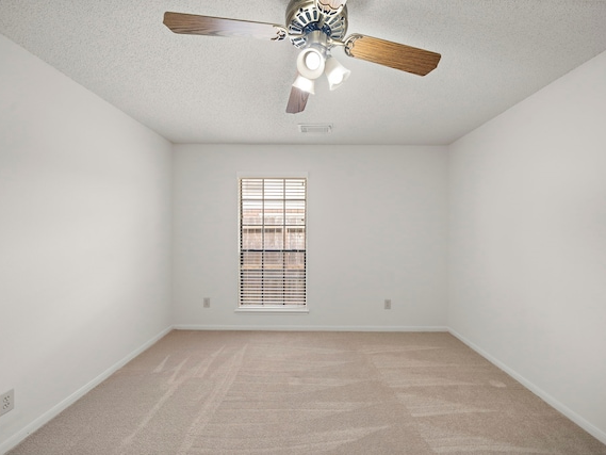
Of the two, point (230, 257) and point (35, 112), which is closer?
point (35, 112)

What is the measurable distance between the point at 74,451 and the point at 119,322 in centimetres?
134

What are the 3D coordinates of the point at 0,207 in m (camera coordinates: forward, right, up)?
(2.03, -1.83, 0.12)

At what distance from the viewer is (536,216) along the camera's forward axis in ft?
8.89

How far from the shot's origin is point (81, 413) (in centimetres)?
246

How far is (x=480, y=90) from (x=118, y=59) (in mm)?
2732

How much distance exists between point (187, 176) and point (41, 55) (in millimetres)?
2295

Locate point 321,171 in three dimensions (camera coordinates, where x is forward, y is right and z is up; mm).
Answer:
(4437, 250, 767)

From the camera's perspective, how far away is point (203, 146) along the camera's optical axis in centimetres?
448

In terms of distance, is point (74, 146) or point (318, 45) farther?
point (74, 146)

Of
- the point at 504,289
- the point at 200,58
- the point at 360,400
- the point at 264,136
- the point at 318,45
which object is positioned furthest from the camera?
the point at 264,136

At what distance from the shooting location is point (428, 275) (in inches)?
173

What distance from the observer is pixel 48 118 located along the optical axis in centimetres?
239

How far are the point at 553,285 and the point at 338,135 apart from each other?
262cm

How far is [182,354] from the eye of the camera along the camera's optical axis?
3.59m

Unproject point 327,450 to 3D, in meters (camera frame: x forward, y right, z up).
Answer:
(2.04, 0.15, -1.39)

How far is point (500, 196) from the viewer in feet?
10.6

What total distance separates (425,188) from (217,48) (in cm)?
326

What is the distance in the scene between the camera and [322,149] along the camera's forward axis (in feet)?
14.5

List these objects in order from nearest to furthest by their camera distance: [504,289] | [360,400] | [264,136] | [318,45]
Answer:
[318,45] → [360,400] → [504,289] → [264,136]

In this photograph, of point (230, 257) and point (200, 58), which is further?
point (230, 257)

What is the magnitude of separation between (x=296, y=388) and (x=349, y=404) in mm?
496

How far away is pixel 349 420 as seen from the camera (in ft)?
7.69
